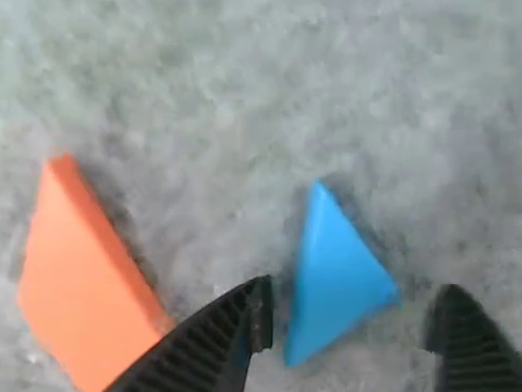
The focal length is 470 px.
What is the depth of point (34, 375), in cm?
12.3
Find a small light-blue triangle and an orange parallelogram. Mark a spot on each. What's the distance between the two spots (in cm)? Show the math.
Small light-blue triangle: pixel (329, 273), depth ~ 12.3 cm
Orange parallelogram: pixel (79, 281), depth ~ 11.3 cm
Difference across the image ~ 6.0 cm
Depth difference = 12.3 - 11.3 = 1.0 cm
Total distance = sqrt(difference across the image**2 + depth difference**2) = sqrt(6.0**2 + 1.0**2) = 6.1 cm
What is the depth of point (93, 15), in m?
0.099
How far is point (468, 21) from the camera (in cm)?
11.3
